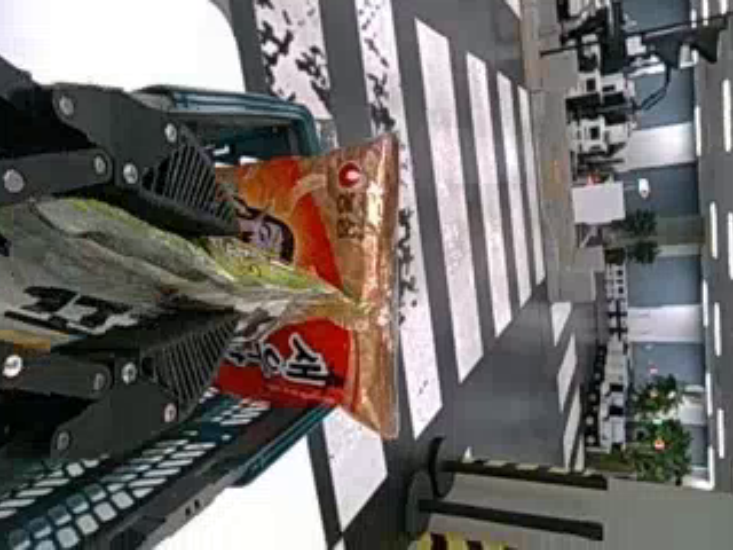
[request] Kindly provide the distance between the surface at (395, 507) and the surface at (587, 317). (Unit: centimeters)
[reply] 878.9 cm
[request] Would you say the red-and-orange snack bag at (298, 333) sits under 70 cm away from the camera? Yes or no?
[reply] yes
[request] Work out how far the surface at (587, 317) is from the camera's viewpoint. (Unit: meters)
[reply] 9.952 m
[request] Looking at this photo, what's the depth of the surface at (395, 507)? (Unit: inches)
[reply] 92.2 in
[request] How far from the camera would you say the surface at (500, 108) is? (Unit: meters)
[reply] 4.492 m
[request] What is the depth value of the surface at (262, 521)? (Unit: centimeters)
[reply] 49.5 cm
